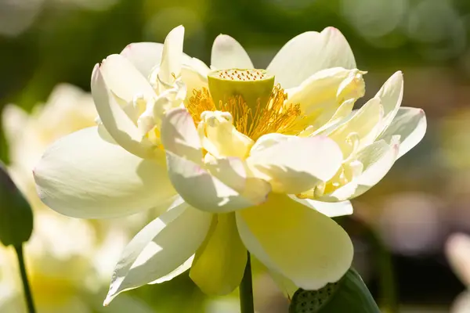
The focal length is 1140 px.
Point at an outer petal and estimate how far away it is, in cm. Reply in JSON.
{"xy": [99, 178], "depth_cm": 57.4}
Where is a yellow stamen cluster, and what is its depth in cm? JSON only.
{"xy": [251, 116], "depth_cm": 62.8}
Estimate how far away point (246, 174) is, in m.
0.549
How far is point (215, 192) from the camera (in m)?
0.522
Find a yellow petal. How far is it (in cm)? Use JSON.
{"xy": [295, 242], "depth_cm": 55.0}
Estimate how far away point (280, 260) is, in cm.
54.1
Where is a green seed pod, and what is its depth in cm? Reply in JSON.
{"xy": [241, 86], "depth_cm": 60.6}
